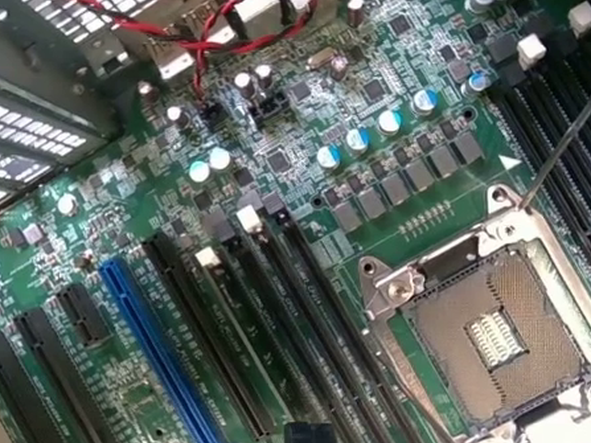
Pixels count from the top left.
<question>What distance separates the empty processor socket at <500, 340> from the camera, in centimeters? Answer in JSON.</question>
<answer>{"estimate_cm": 20.1}</answer>
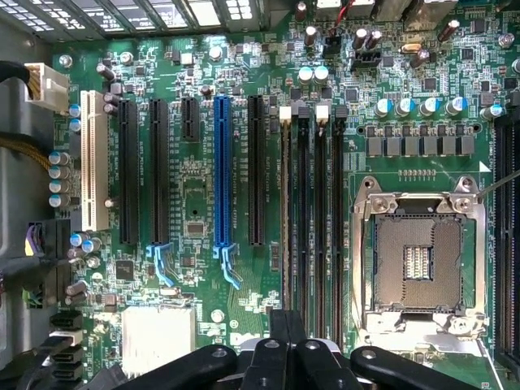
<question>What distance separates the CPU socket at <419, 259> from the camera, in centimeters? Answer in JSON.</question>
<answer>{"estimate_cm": 19.0}</answer>
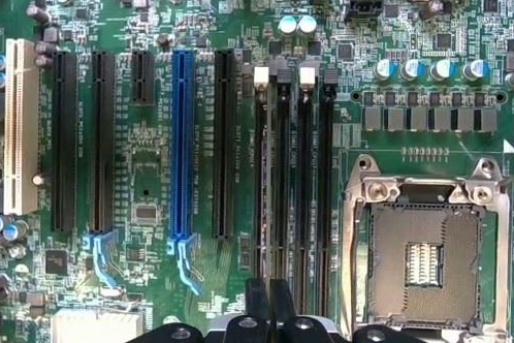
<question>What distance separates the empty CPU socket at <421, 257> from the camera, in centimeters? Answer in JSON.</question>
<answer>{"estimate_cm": 19.2}</answer>
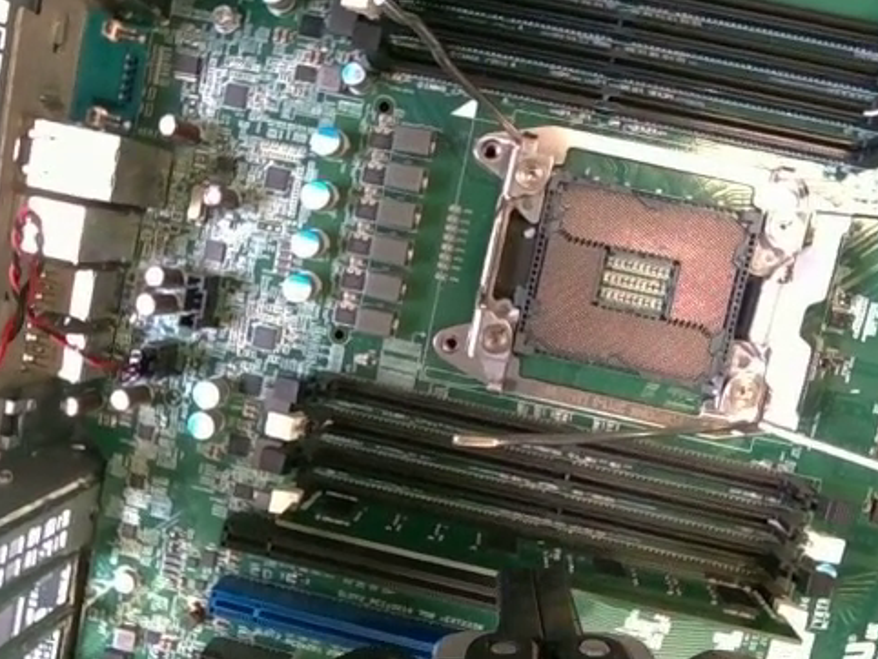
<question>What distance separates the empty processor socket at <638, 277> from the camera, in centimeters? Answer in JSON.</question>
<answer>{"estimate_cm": 20.3}</answer>
